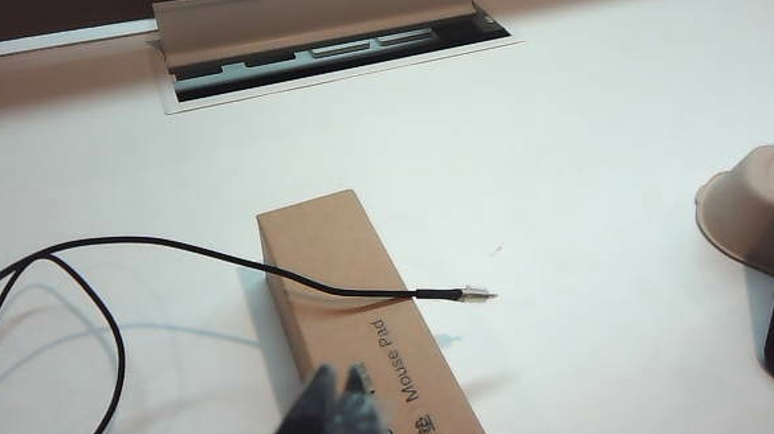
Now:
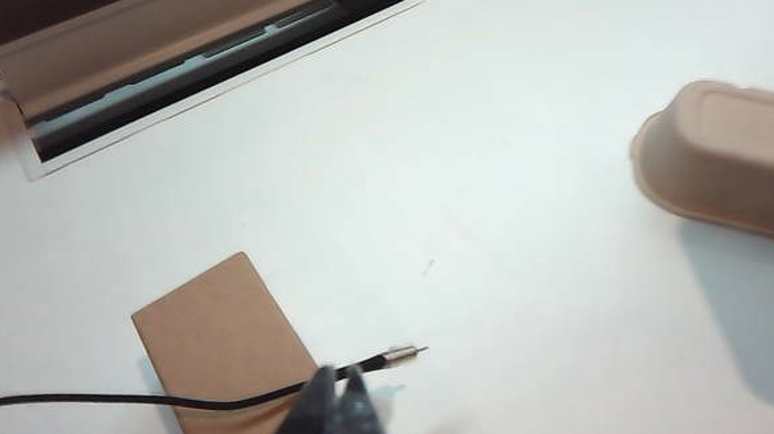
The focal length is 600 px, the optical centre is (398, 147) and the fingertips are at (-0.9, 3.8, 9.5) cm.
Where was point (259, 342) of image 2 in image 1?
[359, 254]
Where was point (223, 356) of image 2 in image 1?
[329, 258]
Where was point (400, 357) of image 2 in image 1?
[475, 295]
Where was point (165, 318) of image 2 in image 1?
[284, 222]
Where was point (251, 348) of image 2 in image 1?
[353, 257]
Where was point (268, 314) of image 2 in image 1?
[369, 237]
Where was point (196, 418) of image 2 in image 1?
[300, 298]
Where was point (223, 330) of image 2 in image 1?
[331, 239]
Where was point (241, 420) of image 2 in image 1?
[337, 308]
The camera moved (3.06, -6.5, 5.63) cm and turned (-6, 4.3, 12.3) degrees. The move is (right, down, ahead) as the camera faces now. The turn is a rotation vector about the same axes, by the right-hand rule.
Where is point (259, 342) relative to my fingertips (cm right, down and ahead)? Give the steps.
Same point in image 1: (359, 254)
Lens distortion: small
With the camera's turn undone = (359, 254) rotated by (6, -4.3, -12.3) degrees = (332, 202)
Disparity in y = 202 - 342 = -140 px
Pixels from centre = 202 - 147 = 55 px
Depth = (focal length × move down - pixels from centre × move ahead) / disparity = (600 × (-6.5) - 55 × 5.63) / (-140) = (-3900 - 309.65) / (-140) = -4209.65 / (-140) = 30.1 cm
Right of the camera = (x - centre x) × depth / focal length = (259 - 398) × 30.1 / 600 = -7.0 cm
Down from the camera = (y - centre y) × depth / focal length = (342 - 147) × 30.1 / 600 = 9.8 cm
From the fingertips = (right, down, depth) - fingertips = (-7.0, 9.8, 30.1) - (-0.9, 3.8, 9.5) = (-6.1, 6.0, 20.6) cm
Is that point where the fingertips would close? no
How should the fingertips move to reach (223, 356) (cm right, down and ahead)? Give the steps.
Same point in image 1: (329, 258)
Lens distortion: small
With the camera's turn undone = (329, 258) rotated by (6, -4.3, -12.3) degrees = (303, 212)
Disparity in y = 212 - 356 = -144 px
Pixels from centre = 212 - 147 = 65 px
Depth = (focal length × move down - pixels from centre × move ahead) / disparity = (600 × (-6.5) - 65 × 5.63) / (-144) = (-3900 - 365.95) / (-144) = -4265.95 / (-144) = 29.6 cm
Right of the camera = (x - centre x) × depth / focal length = (223 - 398) × 29.6 / 600 = -8.6 cm
Down from the camera = (y - centre y) × depth / focal length = (356 - 147) × 29.6 / 600 = 10.3 cm
From the fingertips = (right, down, depth) - fingertips = (-8.6, 10.3, 29.6) - (-0.9, 3.8, 9.5) = (-7.7, 6.5, 20.1) cm
Is that point where the fingertips would close? no
